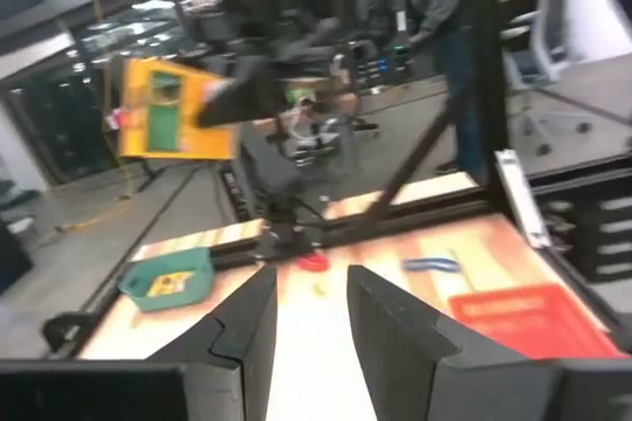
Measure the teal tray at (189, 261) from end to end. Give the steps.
True span ~ 16.5 cm
Edges: (122, 291), (213, 272)
Span in pixels = sqrt((213 - 122)**2 + (291 - 272)**2) = 93 px
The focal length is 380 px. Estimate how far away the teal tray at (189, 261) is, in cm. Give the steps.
Depth = focal length * true span / span in pixels = 380 * 16.5 / 93 = 67.4 cm
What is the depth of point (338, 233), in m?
0.673
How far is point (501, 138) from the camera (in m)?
0.565
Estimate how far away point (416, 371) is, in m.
0.065
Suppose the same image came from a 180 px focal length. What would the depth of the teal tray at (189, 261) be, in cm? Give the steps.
Depth = focal length * true span / span in pixels = 180 * 16.5 / 93 = 31.9 cm
